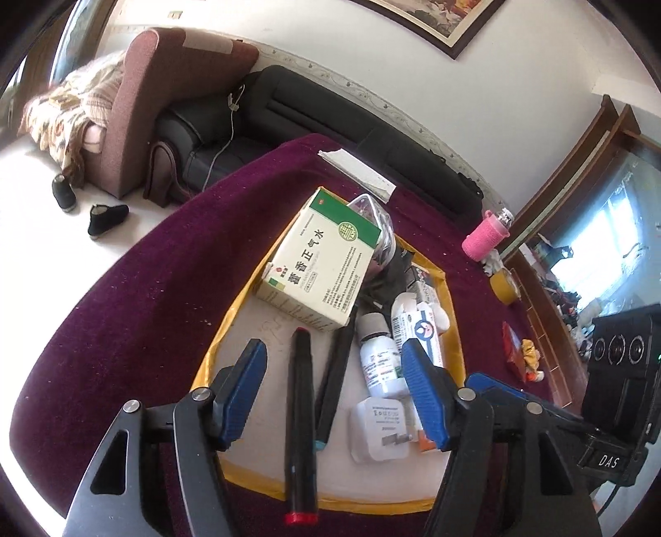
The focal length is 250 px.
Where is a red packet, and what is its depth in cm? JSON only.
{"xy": [514, 343], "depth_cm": 42.2}
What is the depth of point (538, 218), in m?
1.348
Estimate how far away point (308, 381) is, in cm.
15.2
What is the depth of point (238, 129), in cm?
113.6
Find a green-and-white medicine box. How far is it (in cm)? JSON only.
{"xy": [318, 264], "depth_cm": 18.8}
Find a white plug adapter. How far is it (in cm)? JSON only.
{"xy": [382, 430], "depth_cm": 15.2}
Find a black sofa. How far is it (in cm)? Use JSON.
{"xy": [331, 116], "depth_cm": 125.5}
